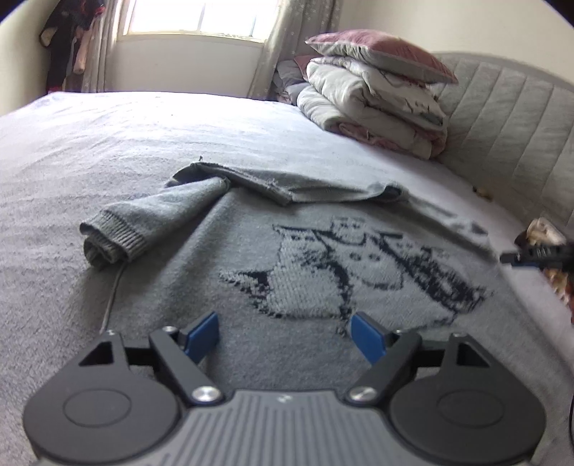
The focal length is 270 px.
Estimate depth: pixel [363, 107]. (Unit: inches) 31.5 in
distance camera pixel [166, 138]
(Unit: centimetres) 45.0 cm
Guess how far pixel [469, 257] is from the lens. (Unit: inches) 12.5 in
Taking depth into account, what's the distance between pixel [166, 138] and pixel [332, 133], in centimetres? 60.1 cm
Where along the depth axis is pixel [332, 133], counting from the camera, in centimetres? 86.0 cm
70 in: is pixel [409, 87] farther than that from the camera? no
